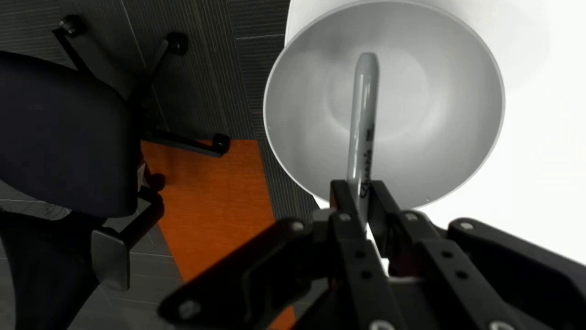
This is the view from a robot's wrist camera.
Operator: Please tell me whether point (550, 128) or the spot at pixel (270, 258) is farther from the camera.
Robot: point (550, 128)
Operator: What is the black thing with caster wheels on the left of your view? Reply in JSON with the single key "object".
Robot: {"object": "office chair"}
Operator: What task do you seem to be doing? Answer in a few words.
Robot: Moving a marker into or out of a bowl
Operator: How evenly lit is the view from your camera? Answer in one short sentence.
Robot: It's uneven, with a bright white surface on the right and a dark floor and chair on the left.
